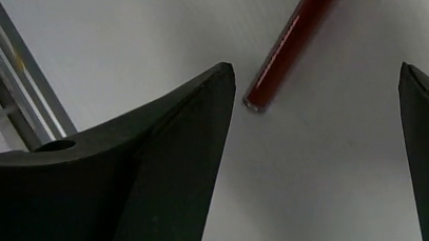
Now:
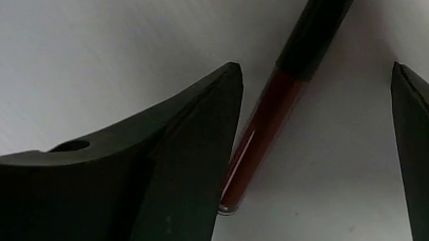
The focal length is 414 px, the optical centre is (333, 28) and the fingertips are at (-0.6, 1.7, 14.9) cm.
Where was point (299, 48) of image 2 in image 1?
out of view
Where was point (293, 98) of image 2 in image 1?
[325, 11]
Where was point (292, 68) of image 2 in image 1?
out of view
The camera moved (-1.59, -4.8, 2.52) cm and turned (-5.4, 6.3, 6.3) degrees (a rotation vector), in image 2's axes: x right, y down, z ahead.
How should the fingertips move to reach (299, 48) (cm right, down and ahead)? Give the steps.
Match in image 1: out of view, so can't triangulate
Depth by eye ≈ 14.2 cm
Right of the camera = (x - centre x) × depth / focal length = (299 - 333) × 14.2 / 414 = -1.2 cm
Down from the camera = (y - centre y) × depth / focal length = (48 - 28) × 14.2 / 414 = 0.7 cm
Offset = (right, down, depth) - fingertips = (-1.2, 0.7, 14.2) - (-0.6, 1.7, 14.9) = (-0.6, -1.0, -0.7) cm
If I closed now, would that point be between the fingertips? maybe
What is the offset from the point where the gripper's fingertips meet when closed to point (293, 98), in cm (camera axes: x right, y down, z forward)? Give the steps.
Match in image 1: (325, 11)
Lens distortion: small
With the camera's turn undone = (325, 11) rotated by (5.4, -6.3, -6.3) degrees = (275, -25)
Shift in y = -25 - 98 = -123 px
Pixels from centre = -25 - 28 = -53 px
Depth = (focal length × move down - pixels from centre × move ahead) / shift = (414 × (-4.8) - (-53) × 2.52) / (-123) = (-1987.2 - (-133.56)) / (-123) = -1853.64 / (-123) = 15.1 cm
Right of the camera = (x - centre x) × depth / focal length = (293 - 333) × 15.1 / 414 = -1.5 cm
Down from the camera = (y - centre y) × depth / focal length = (98 - 28) × 15.1 / 414 = 2.6 cm
Offset = (right, down, depth) - fingertips = (-1.5, 2.6, 15.1) - (-0.6, 1.7, 14.9) = (-0.9, 0.9, 0.2) cm
If I closed now, would that point be between the fingertips? yes
